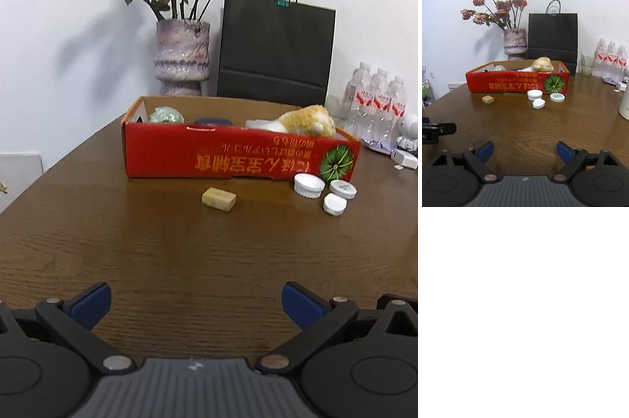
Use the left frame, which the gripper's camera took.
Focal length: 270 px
Question: is the camera less than 600 mm away from the plush toy at [310, 120]
Answer: Yes

Question: is the camera less than 1000 mm away from the greenish ball at [166, 115]
Answer: Yes

Question: is the camera less than 660 mm away from the tan block at [218, 200]
Answer: Yes

Question: is the camera less than 500 mm away from the brown worktop at [164, 250]
Answer: Yes

Question: is the camera less than 490 mm away from the red box at [237, 157]
Answer: Yes

